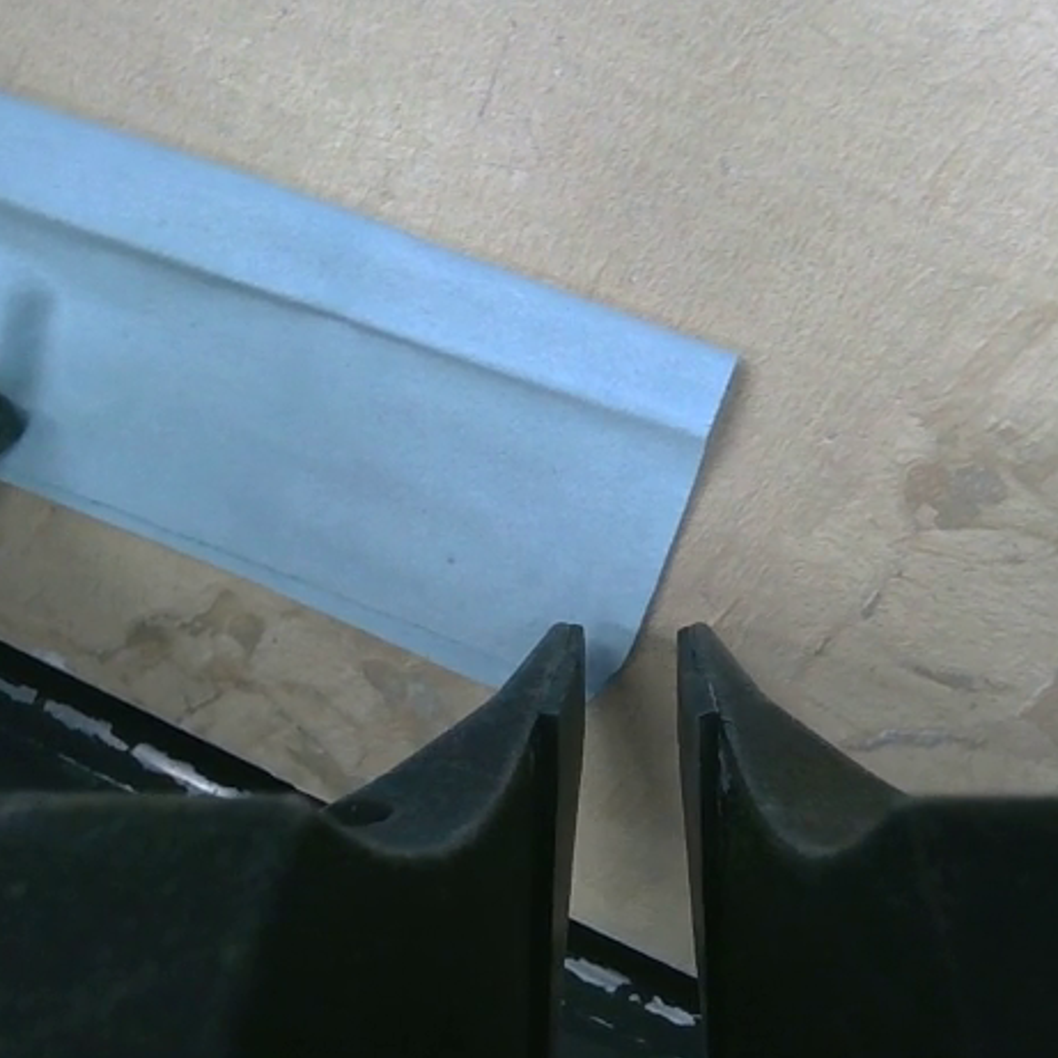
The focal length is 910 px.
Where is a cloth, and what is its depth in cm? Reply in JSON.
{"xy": [324, 446], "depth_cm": 15.8}
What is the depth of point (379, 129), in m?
0.147
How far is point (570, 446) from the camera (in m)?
0.152
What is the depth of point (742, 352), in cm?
14.7
